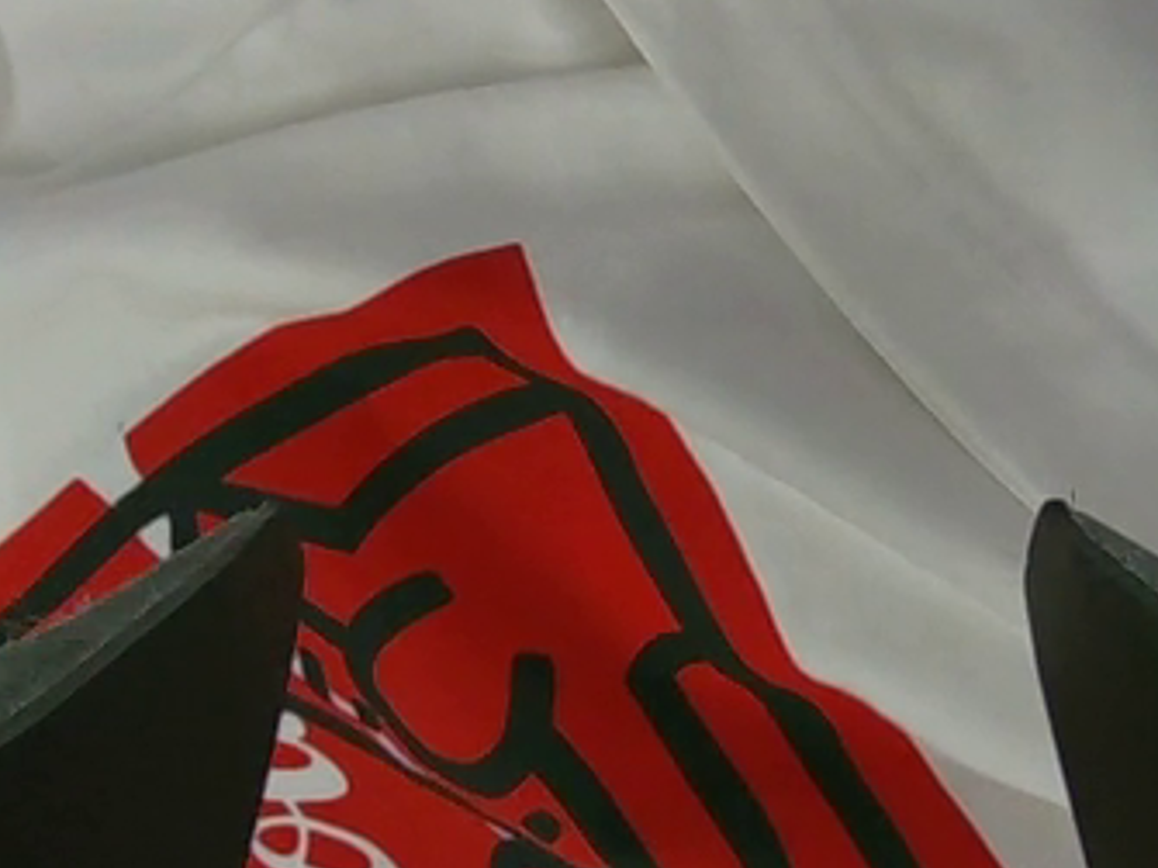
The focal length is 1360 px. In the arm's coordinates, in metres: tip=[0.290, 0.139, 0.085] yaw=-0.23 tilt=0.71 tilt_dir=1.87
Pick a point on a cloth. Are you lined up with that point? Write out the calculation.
Cloth: at (651, 77)
Where the gripper would land if lowered vertically: (837, 388)
Offset right in the picture ≈ -0.032 m
Offset up in the picture ≈ 0.046 m
Picture right, in the arm's axes = (cos(yaw), sin(yaw)) = (cos(-0.23), sin(-0.23)) = (0.974, -0.228)
Picture up, in the arm's axes = (-sin(yaw), cos(yaw)) = (0.228, 0.974)
Move = offset right · picture right + offset up · picture up = -0.032 · (0.974, -0.228) + 0.046 · (0.228, 0.974) = (-0.021, 0.052) m
New position = tip + move = (0.290, 0.139) + (-0.021, 0.052) = (0.269, 0.191) m
Distance to move = √((-0.021)² + 0.052²) = 0.056 m
Lined up (within 0.02 m)? 0.056 ≥ 0.02, so no
